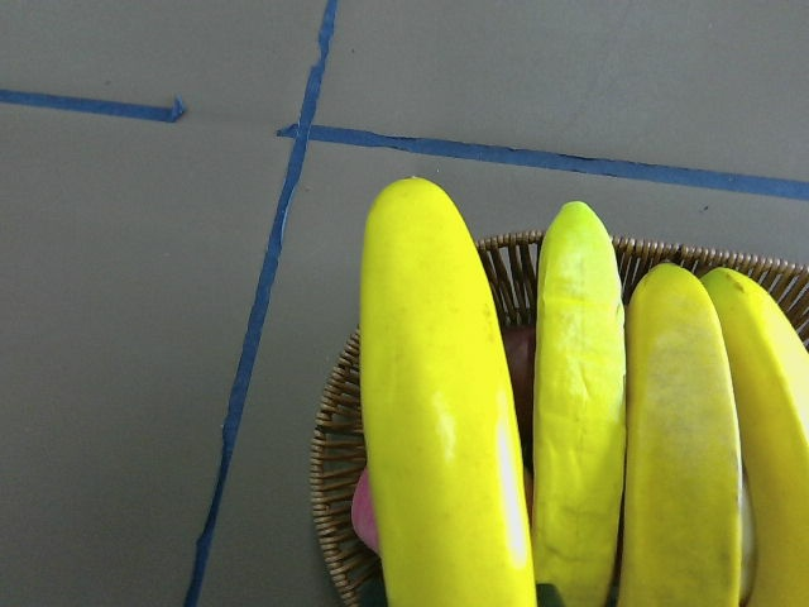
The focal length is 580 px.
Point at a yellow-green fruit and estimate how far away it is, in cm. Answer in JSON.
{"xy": [443, 439], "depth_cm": 13.8}
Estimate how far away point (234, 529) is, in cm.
34.1
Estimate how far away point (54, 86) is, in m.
0.416
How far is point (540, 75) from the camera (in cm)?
35.2
